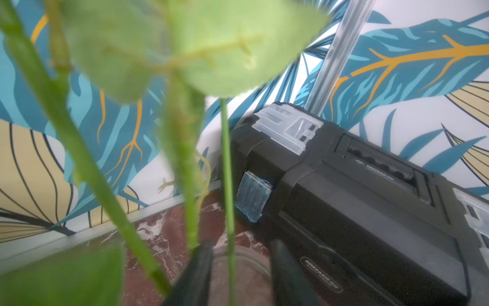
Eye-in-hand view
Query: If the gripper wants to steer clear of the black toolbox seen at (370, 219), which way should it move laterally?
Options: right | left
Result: left
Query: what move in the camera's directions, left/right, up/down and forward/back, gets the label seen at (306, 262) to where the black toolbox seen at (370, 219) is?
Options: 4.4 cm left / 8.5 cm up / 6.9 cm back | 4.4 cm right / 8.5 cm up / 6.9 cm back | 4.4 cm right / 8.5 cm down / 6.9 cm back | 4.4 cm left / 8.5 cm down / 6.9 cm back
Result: 4.4 cm right / 8.5 cm up / 6.9 cm back
